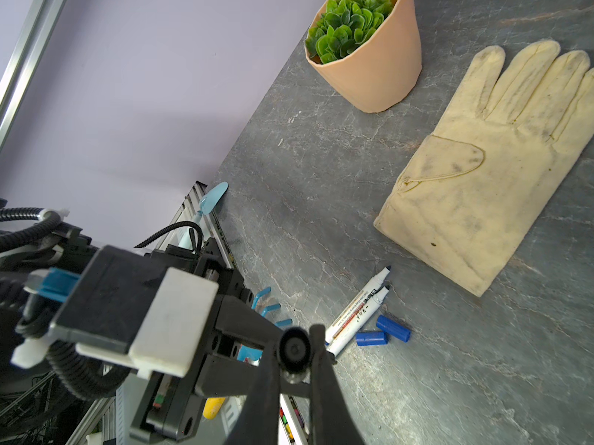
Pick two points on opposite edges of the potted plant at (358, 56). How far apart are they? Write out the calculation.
Real size ≈ 14.8 cm
Edges: (306, 56), (420, 56)
Apparent size = 420 - 306 = 114 px
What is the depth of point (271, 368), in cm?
7.5
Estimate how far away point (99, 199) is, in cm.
63.3
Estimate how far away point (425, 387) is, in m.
0.249
